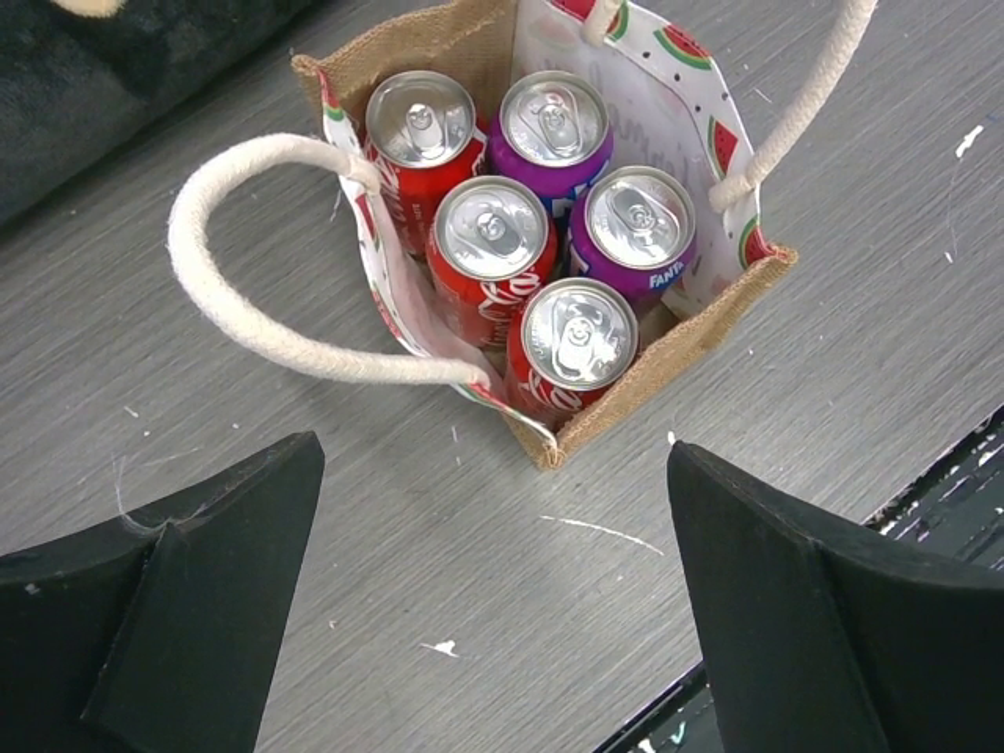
Query: How much jaw opening does the purple can at [632, 242] require in millimetres? Return JSON.
Result: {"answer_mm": 62}
Query: Width of the red can at [493, 239] greater than 45mm? Return JSON.
Result: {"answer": true}
Query: What distance separates the purple can at [632, 242] from the camera in millimetres? Return JSON.
Result: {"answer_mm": 289}
Query: depth from camera for the bag at [675, 118]
[millimetres] Return JSON.
Result: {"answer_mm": 306}
